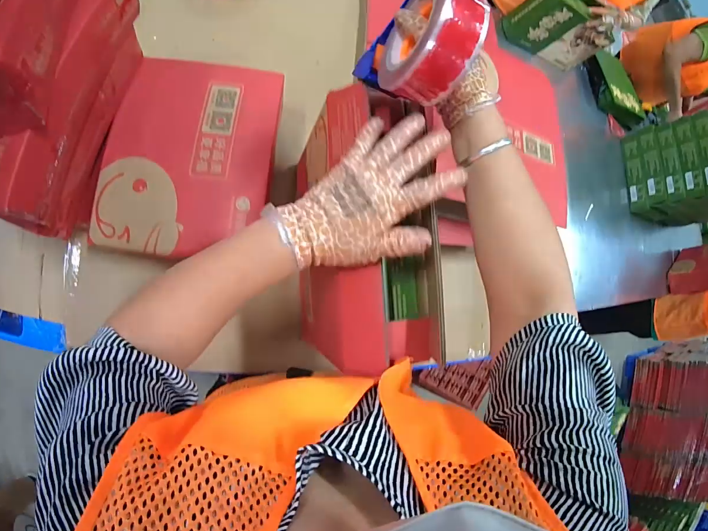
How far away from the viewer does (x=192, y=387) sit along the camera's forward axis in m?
0.27

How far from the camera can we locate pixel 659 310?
116.0cm

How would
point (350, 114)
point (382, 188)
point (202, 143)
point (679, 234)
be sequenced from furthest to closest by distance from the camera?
point (679, 234)
point (202, 143)
point (350, 114)
point (382, 188)

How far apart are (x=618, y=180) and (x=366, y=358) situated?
1.32 metres

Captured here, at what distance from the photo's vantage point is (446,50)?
0.23 metres

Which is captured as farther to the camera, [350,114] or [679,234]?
[679,234]

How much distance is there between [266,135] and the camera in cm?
50.8

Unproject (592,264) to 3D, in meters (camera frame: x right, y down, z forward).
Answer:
(0.700, 0.017, 0.889)

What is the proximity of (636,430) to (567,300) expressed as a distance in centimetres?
290.5

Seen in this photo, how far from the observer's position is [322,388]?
29.3 cm

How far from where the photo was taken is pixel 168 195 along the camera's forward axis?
1.505 ft

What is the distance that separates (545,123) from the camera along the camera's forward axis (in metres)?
0.62

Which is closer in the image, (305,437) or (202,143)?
(305,437)

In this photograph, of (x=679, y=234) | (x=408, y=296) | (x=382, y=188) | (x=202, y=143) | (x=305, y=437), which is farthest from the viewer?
(x=679, y=234)

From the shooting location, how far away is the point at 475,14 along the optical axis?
21.9cm

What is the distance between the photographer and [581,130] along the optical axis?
104.5cm

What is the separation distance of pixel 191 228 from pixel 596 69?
1.41 metres

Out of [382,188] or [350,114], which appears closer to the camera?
[382,188]

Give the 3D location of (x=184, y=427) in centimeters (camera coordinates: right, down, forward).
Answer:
(-12.2, 12.0, 22.1)

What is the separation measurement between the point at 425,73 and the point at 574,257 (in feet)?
2.73

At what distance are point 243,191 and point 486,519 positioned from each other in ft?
1.61

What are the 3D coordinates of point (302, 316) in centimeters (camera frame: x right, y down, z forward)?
(-8.8, 8.8, 61.2)

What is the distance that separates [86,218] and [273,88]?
362mm
